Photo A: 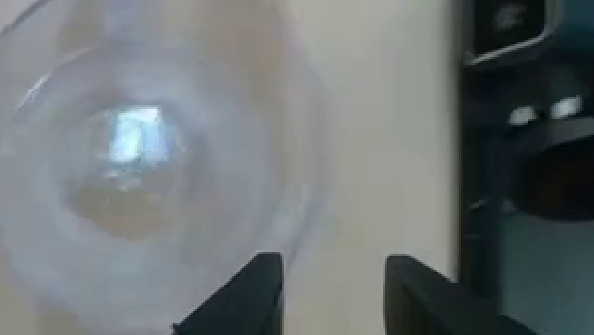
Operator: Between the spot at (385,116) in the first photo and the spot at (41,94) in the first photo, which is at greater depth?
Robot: spot at (385,116) in the first photo
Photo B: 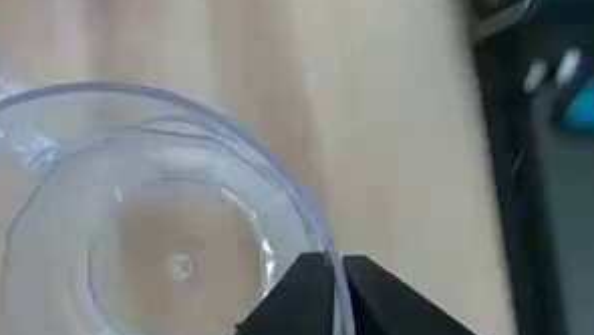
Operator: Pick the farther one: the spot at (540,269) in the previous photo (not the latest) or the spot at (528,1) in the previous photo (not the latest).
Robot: spot at (540,269) in the previous photo (not the latest)
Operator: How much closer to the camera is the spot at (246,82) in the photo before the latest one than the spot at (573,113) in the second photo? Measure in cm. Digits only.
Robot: 81.5
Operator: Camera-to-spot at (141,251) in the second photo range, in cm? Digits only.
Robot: 23.6
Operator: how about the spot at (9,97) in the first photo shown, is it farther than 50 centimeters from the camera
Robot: no
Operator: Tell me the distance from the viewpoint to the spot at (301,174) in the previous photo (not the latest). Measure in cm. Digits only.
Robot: 23.0
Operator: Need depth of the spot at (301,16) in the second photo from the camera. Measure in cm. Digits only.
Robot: 25.3
